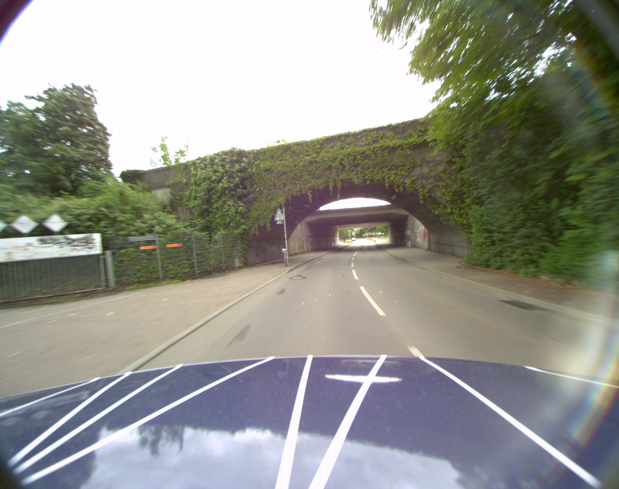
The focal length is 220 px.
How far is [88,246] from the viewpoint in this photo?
905 cm

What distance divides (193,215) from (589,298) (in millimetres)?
18784

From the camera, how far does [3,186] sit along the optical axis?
10081 mm

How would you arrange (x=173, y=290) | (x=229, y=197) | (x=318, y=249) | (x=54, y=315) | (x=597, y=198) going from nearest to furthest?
(x=597, y=198) → (x=54, y=315) → (x=173, y=290) → (x=229, y=197) → (x=318, y=249)

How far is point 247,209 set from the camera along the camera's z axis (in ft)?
49.0

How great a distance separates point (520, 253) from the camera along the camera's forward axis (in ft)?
24.5

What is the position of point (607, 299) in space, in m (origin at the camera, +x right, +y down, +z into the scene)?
(6.81, 1.19, 4.99)

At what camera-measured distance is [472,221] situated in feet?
31.7

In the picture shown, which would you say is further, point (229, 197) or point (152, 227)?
point (229, 197)

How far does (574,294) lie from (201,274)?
13635mm

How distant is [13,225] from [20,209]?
2.25 m

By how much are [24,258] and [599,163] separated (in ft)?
60.1

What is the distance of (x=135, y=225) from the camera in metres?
10.2

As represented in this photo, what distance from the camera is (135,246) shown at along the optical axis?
32.4 ft

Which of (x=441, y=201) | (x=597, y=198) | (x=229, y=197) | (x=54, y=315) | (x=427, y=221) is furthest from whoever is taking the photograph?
(x=427, y=221)

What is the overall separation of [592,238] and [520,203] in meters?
2.21

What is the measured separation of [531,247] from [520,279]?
42.8 inches

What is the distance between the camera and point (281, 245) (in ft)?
71.3

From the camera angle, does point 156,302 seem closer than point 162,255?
Yes

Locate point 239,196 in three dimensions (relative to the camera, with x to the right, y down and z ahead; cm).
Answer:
(-474, -335, 1440)

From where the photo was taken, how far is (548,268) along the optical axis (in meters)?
6.39

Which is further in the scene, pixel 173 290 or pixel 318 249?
pixel 318 249

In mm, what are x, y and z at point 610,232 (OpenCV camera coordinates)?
(7034, -335, 5101)
